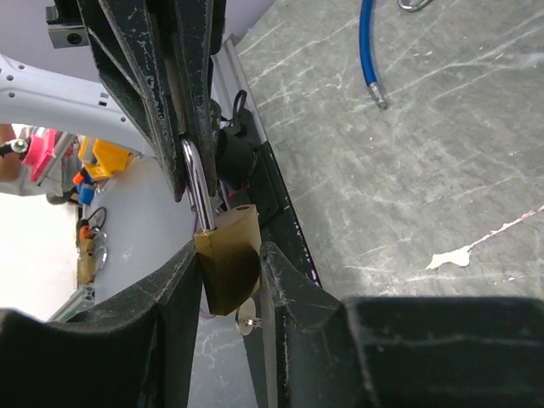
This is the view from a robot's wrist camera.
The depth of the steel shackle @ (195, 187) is 0.132 m.
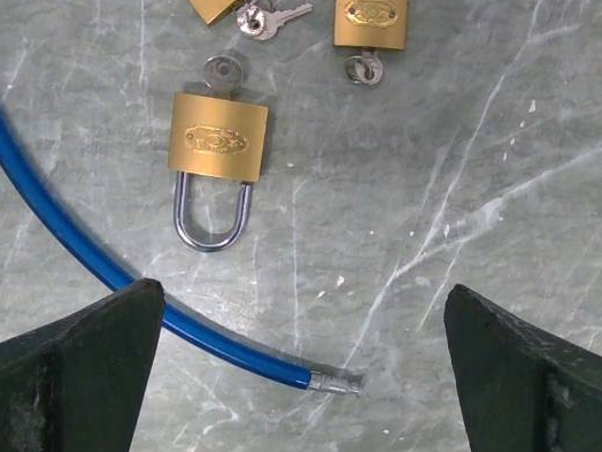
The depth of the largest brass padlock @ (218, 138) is 0.254 m.
